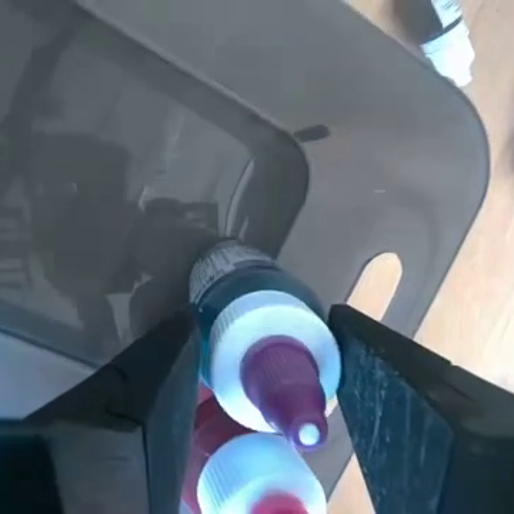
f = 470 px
Q1. How wide is the cap located at [279, 373], for grasping purposes?
A) 0.026 m
B) 0.013 m
A1. B

Q2. The cap located at [279, 373] is how far from the camera?
A) 0.092 m
B) 0.058 m
C) 0.145 m
A2. A

